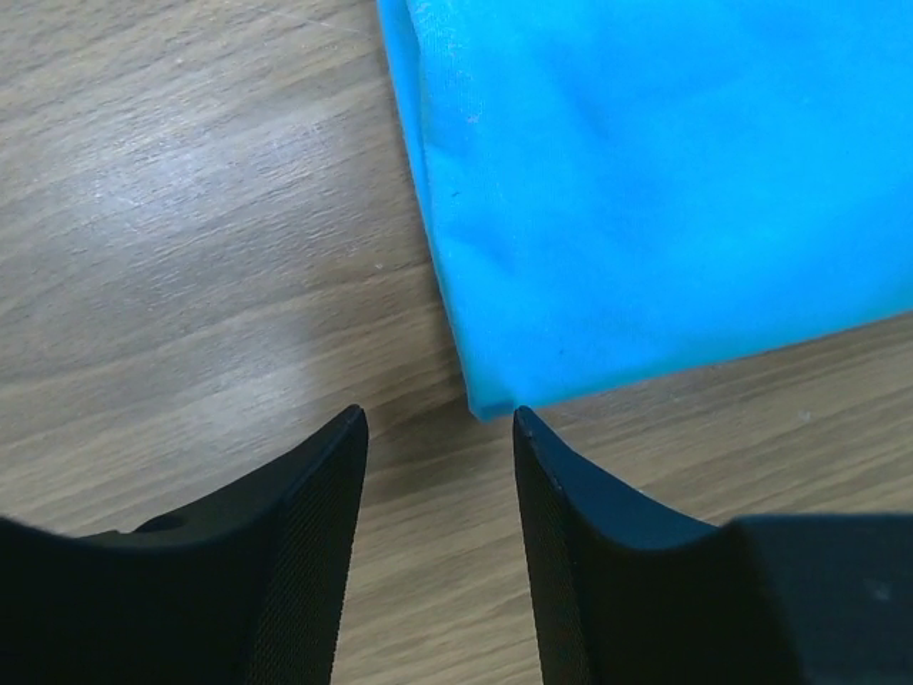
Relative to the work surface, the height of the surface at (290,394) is 0.0 centimetres.
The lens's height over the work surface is 14.8 centimetres.
